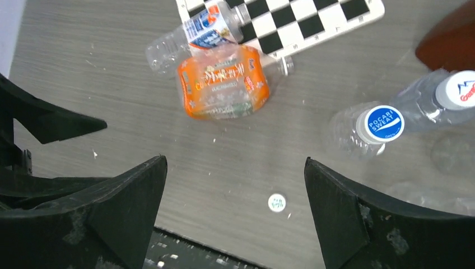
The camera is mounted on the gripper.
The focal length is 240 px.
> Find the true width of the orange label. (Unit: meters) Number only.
0.133
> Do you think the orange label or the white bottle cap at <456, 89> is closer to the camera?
white bottle cap
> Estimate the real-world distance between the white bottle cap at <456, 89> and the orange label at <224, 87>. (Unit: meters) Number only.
0.286
